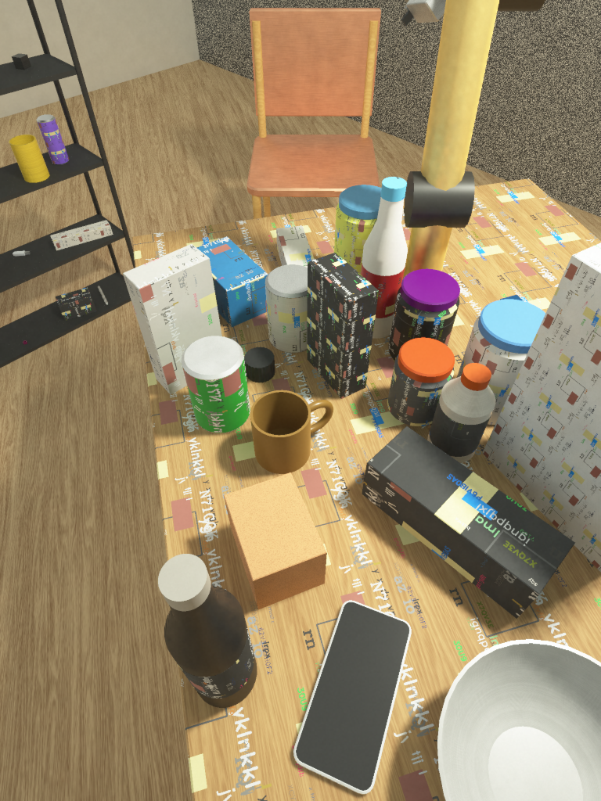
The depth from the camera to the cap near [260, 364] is 72 cm.
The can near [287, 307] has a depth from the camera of 71 cm.
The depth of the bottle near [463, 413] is 58 cm.
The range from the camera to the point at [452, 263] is 92 cm.
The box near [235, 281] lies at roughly 77 cm from the camera.
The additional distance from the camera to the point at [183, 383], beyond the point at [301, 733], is 27 cm.
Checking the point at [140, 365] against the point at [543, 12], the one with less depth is the point at [140, 365].
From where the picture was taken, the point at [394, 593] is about 54 cm away.
